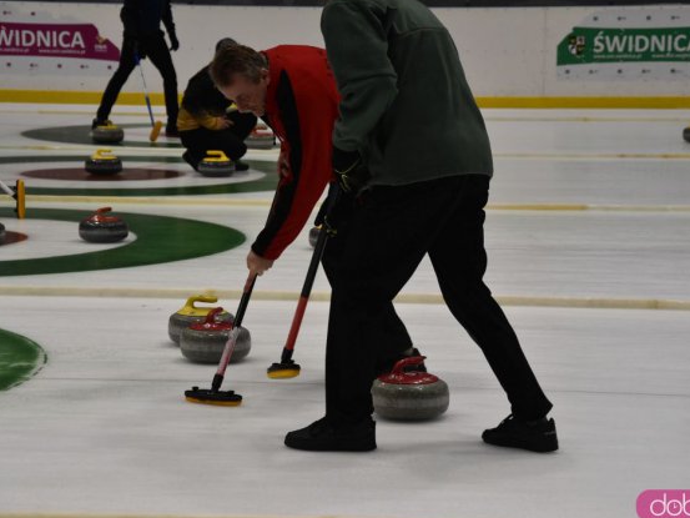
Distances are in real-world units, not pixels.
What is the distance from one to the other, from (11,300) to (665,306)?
2624 mm

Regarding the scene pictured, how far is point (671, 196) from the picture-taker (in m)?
14.3

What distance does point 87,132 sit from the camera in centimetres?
2137

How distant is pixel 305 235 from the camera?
11.4m

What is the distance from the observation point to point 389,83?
4914mm

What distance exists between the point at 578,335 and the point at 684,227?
15.1 ft

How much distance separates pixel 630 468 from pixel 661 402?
40.9 inches

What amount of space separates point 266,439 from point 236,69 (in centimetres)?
99

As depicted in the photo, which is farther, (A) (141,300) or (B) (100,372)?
(A) (141,300)

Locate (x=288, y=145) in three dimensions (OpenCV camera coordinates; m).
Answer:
(-0.15, -0.30, 5.55)

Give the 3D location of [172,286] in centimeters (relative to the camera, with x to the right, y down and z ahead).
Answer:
(-74, 12, 892)

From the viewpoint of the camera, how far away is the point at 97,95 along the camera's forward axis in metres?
27.1

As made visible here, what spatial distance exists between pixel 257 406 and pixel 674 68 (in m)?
21.4

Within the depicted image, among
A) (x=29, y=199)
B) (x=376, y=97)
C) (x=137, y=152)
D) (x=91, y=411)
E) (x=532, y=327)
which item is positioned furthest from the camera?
(x=137, y=152)

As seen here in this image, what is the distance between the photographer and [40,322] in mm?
7729

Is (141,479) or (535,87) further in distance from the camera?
(535,87)

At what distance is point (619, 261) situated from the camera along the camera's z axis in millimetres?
10156

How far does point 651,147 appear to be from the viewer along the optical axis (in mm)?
19861

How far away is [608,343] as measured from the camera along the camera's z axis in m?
7.41

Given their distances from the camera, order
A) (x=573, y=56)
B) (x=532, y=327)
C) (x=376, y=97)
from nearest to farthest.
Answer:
(x=376, y=97)
(x=532, y=327)
(x=573, y=56)

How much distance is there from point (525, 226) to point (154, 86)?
52.3 ft

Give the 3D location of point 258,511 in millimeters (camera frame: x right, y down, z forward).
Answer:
(-192, 562, 4658)

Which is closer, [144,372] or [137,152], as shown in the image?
[144,372]
